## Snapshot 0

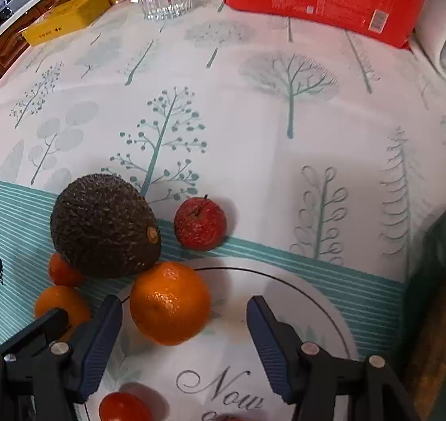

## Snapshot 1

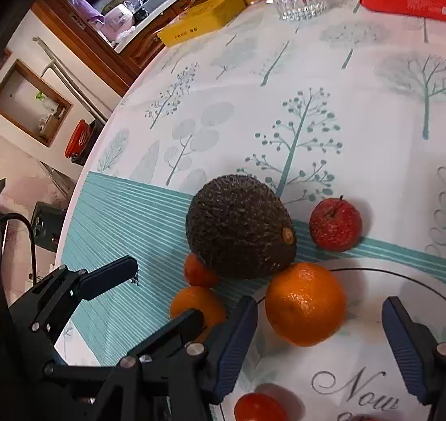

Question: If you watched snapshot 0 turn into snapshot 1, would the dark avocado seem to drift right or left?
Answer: right

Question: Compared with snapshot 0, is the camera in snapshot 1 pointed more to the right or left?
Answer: left

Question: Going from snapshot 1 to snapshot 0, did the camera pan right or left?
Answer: right

